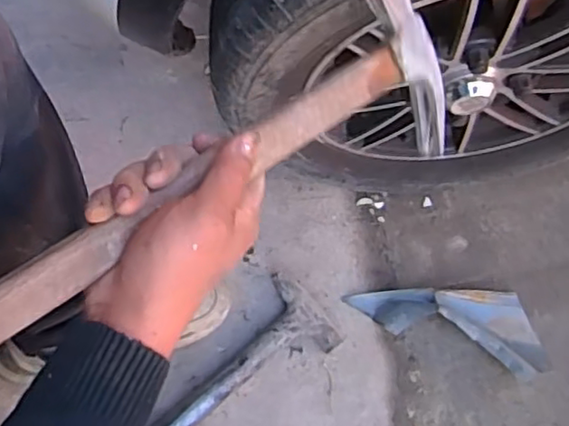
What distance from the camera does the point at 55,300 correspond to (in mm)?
362

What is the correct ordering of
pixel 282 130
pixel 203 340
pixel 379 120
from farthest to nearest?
pixel 203 340, pixel 379 120, pixel 282 130

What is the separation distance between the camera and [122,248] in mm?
374

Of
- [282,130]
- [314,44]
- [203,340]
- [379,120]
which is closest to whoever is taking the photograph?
[282,130]

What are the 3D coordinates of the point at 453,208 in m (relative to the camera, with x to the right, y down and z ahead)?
(0.239, -0.007, 0.911)

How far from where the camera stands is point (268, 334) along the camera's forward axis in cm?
80.5

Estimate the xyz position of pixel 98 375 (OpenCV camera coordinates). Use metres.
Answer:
(-0.101, 0.088, 0.347)

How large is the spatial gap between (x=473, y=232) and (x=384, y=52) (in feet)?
1.75

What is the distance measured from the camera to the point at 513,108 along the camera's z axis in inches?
29.68

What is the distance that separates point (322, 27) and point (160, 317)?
0.29 m

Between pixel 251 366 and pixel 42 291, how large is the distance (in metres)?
0.46

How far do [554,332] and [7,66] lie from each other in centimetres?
75.8

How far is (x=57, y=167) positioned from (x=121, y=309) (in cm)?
18.7

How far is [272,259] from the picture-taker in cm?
86.3

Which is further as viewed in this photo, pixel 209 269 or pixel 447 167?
pixel 447 167

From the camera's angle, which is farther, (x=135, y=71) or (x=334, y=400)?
(x=135, y=71)

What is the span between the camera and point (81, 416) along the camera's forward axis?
338 mm

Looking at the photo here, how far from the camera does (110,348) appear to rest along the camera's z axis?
352mm

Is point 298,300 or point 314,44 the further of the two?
point 298,300

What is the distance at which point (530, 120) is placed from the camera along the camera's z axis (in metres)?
0.77

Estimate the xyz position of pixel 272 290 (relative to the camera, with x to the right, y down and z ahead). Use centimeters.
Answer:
(-1.6, 10.3, 85.0)

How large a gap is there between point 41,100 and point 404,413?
598 mm

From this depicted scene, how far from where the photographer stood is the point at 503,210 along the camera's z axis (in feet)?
2.99
